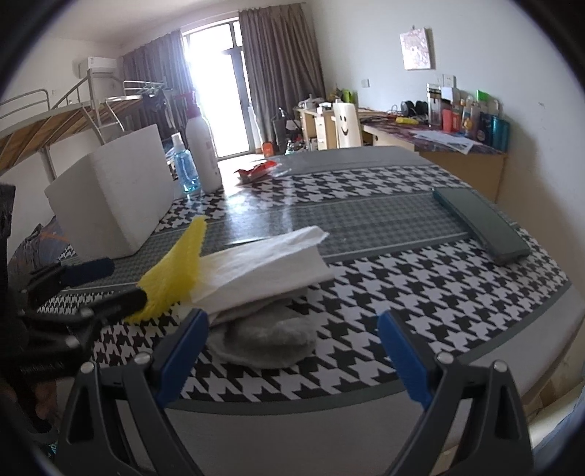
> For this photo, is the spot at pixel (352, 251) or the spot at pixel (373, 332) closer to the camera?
The spot at pixel (373, 332).
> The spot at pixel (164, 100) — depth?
218.8 cm.
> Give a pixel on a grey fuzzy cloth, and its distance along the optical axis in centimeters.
(263, 341), 13.0 cm
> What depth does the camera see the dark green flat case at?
19.5 cm.
